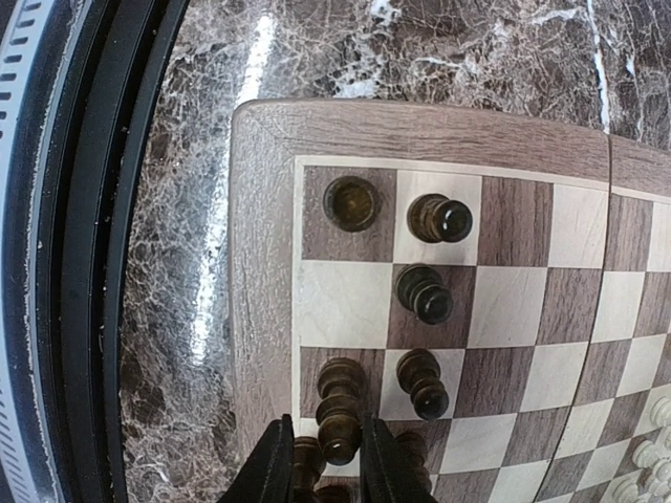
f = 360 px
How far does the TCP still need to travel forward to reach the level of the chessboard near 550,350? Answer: 1.2 in
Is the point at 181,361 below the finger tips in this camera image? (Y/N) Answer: N
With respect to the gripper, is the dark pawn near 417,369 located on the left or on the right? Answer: right
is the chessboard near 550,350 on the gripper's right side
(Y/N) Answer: Y
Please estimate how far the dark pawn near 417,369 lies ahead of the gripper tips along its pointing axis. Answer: 0.9 in
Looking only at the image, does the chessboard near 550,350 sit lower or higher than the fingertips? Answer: higher
